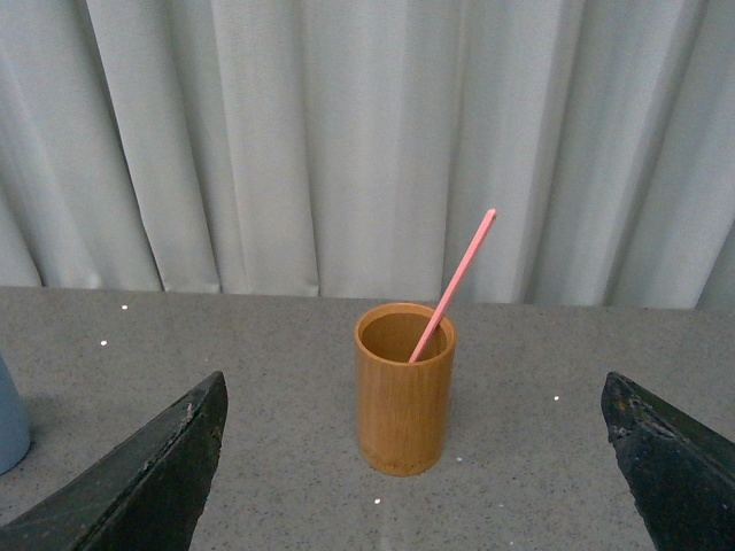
How far from the camera would you say the spot at pixel (x=672, y=172) is?
Answer:
22.5 inches
Depth difference? the spot at pixel (x=87, y=289) vs. the spot at pixel (x=377, y=429).
Answer:
10.9 inches
is the camera less than 30 inches away from the holder at (x=403, y=390)
(yes/no)
Answer:
Yes
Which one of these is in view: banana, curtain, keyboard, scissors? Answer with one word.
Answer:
Curtain
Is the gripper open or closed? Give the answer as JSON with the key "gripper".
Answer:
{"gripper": "open"}
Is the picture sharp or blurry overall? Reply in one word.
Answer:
Sharp
